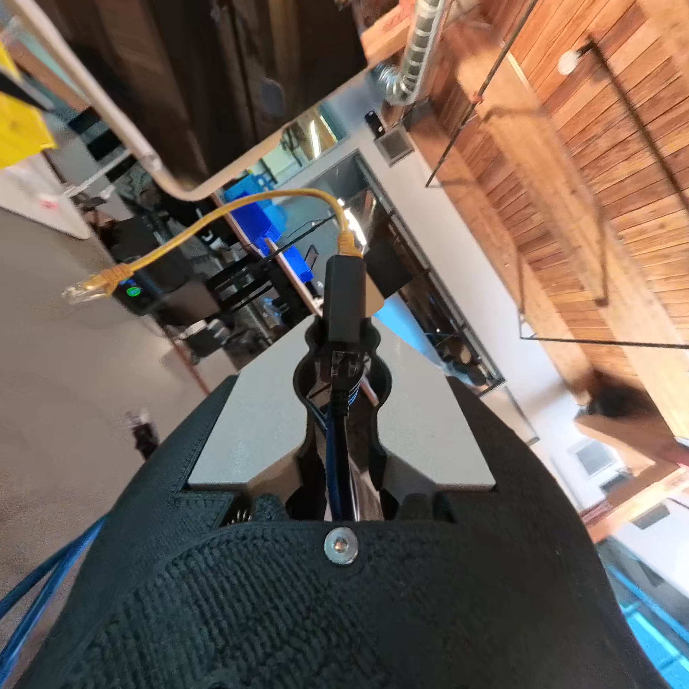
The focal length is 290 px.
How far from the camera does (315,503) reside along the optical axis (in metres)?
0.149

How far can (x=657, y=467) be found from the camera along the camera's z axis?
9.295 ft

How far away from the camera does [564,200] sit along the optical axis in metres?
2.581

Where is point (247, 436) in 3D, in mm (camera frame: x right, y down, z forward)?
(-25, 24, 75)

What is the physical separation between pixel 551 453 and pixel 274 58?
5103 millimetres

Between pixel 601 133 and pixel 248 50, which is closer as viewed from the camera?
pixel 248 50

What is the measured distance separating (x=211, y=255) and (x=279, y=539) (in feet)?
13.611

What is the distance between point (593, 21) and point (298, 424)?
3.287m

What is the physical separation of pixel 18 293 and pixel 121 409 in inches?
6.08

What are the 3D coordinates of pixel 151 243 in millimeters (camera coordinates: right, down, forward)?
(-398, -207, 595)

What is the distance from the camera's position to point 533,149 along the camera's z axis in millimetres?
2556

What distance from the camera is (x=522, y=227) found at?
3.539 meters

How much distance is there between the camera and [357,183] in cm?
400.2

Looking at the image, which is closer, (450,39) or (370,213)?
(450,39)

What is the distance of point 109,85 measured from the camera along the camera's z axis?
37.5 centimetres

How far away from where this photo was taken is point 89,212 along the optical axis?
518 millimetres

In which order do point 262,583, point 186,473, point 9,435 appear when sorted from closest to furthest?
1. point 262,583
2. point 186,473
3. point 9,435

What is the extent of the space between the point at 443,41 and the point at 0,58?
3.450 m

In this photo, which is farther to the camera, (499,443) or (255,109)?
(255,109)

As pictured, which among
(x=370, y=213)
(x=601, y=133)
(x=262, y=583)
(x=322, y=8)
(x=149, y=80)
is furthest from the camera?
(x=370, y=213)

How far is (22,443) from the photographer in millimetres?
230

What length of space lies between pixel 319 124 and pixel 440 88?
61.24 inches

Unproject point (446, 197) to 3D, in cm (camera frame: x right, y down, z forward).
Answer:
(135.0, -194.4, 385.0)
